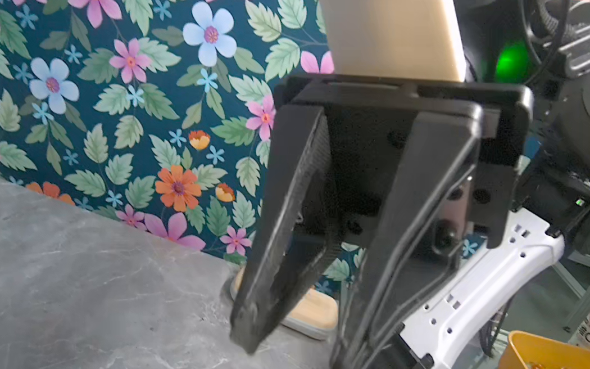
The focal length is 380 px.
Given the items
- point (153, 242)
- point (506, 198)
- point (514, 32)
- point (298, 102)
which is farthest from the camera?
point (153, 242)

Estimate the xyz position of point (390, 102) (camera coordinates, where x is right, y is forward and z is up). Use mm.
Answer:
(36, 139, 28)

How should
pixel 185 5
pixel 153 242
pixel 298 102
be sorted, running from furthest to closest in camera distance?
1. pixel 153 242
2. pixel 185 5
3. pixel 298 102

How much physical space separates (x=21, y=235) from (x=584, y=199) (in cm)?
75.2

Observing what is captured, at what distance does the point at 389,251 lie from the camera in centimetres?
11.5

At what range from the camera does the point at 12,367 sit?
16.48 inches

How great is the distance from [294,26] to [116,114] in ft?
1.152

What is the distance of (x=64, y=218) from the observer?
665 mm

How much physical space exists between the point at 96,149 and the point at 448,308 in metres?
0.662

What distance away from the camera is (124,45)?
26.29 inches

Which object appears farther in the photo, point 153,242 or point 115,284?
point 153,242

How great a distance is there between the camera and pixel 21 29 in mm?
683

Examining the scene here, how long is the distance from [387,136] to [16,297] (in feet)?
1.791

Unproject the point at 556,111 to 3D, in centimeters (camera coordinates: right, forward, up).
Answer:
(18.4, 25.5, 4.7)

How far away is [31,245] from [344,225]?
587 mm

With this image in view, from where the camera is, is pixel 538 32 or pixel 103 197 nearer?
pixel 538 32

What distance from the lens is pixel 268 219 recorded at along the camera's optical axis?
0.126 meters

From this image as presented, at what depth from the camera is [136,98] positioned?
2.280ft

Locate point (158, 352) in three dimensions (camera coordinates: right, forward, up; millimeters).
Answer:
(-173, 485, -202)

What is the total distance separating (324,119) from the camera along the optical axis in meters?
0.148

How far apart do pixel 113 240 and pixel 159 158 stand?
16.1 centimetres

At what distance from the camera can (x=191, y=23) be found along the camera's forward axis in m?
0.641

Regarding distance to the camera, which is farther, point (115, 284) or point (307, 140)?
point (115, 284)
